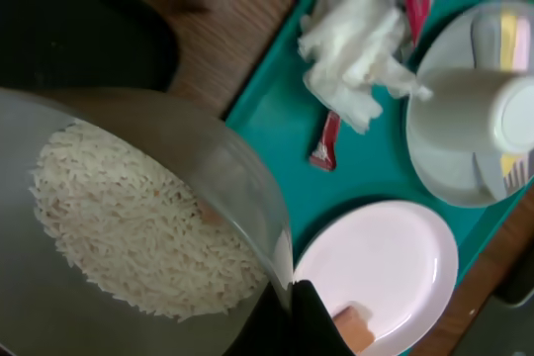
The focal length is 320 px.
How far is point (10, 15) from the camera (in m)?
0.202
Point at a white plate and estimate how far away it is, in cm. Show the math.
Position in the image: (378, 263)
Opposite edges: (349, 304), (442, 221)
Span in pixels = √((442 − 349)² + (304 − 221)²) = 125 px
True span ≈ 12.8 cm
Distance = focal length × true span ÷ span in pixels = 320 × 12.8 ÷ 125 = 32.8 cm
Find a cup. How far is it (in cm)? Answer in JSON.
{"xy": [488, 113], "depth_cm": 21.7}
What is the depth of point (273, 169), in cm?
27.4
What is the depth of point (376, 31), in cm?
20.8
